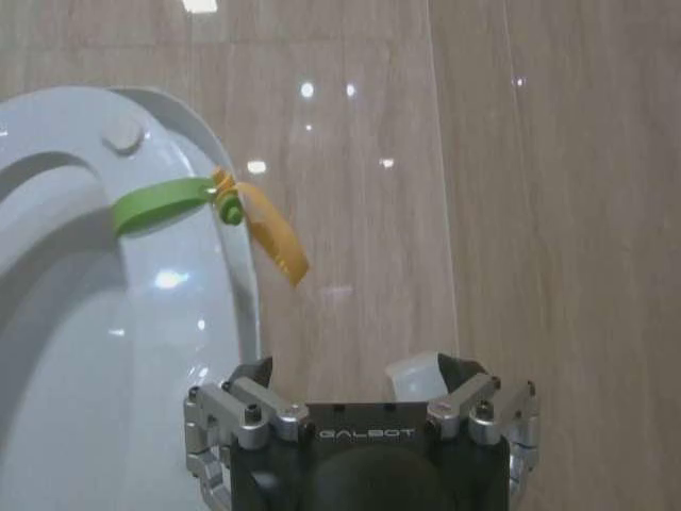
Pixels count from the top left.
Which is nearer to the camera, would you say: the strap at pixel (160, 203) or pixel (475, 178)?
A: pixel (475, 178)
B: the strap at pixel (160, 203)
B
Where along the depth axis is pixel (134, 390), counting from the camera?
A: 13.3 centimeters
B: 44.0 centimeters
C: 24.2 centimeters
C
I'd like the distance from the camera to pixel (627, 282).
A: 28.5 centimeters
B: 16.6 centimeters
A
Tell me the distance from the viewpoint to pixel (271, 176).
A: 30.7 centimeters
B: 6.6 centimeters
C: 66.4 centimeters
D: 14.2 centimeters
C
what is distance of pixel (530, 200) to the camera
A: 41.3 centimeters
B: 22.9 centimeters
A
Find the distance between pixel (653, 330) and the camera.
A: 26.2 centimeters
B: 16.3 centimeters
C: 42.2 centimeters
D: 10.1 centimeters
A
